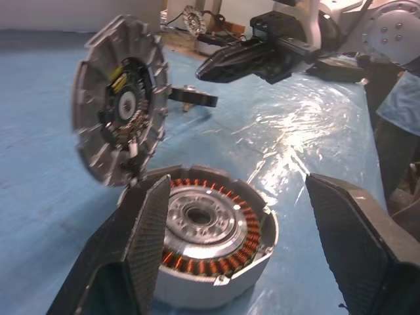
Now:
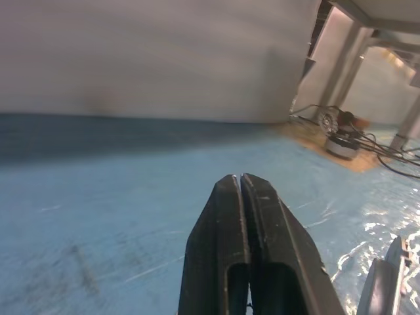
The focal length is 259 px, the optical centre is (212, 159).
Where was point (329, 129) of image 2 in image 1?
[197, 30]
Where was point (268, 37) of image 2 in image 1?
out of view
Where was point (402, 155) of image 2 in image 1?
hidden
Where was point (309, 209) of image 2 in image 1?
hidden
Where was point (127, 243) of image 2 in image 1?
out of view
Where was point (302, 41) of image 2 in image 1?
out of view
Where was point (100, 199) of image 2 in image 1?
out of view
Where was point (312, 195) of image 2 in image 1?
hidden
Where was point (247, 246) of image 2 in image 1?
on the gripper
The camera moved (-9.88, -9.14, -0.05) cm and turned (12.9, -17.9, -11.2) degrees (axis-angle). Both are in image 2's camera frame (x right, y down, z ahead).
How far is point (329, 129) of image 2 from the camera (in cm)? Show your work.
In image 1: (197, 30)
Lens distortion: small
Corrected for the turn = (197, 30) rotated by (-12.9, 17.9, 11.2) degrees = (296, 100)
Parallax in x = 296 - 329 = -33 px
Pixels from centre = 296 - 212 = 84 px
Depth = (focal length * move right - pixels from centre * move ahead) / parallax = (259 * (-9.88) - 84 * (-0.05)) / (-33) = (-2558.92 - (-4.2)) / (-33) = -2554.72 / (-33) = 77.4 cm
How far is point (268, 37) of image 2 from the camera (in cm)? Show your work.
In image 1: out of view, so can't triangulate
Depth ≈ 76.7 cm
